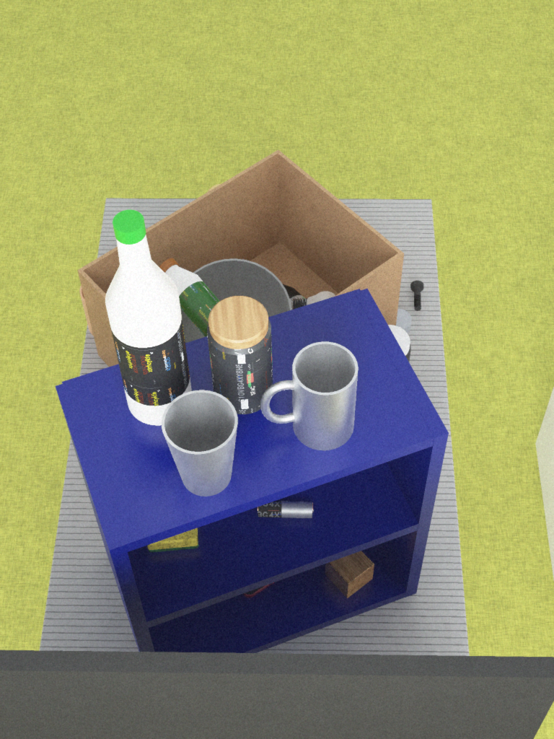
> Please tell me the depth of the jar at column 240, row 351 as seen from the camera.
1.21 metres
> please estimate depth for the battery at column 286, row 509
1.45 metres
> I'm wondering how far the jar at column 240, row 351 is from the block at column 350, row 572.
0.51 metres
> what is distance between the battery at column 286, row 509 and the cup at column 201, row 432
0.25 metres
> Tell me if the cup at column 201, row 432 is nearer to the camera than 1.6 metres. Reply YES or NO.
YES
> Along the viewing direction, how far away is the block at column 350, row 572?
1.59 metres
